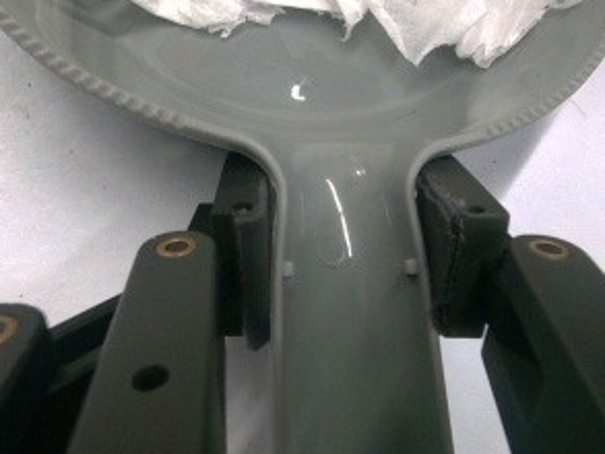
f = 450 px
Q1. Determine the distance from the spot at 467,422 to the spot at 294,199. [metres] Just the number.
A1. 0.069

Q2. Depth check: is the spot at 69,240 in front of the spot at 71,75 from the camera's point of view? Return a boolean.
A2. False

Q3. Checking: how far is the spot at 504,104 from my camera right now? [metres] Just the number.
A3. 0.106

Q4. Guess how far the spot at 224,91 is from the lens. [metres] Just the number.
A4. 0.109

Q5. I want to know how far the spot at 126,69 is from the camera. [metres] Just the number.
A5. 0.106

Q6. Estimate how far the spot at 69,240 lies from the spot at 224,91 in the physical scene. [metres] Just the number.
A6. 0.050

